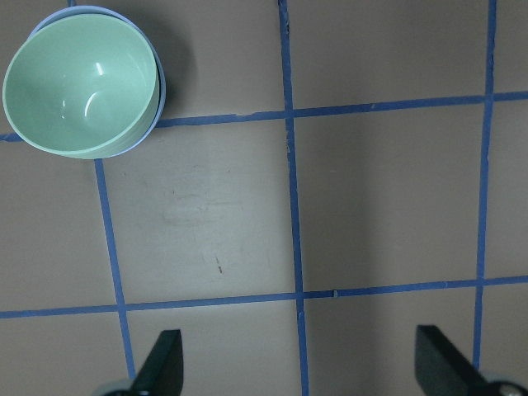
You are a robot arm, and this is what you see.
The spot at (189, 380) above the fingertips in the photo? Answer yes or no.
No.
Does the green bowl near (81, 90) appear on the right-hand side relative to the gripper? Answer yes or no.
no
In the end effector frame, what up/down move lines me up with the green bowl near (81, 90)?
Go 15 cm up.
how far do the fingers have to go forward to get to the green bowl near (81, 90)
Something like 30 cm.
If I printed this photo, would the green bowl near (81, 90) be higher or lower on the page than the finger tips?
The green bowl near (81, 90) is higher in the photo.
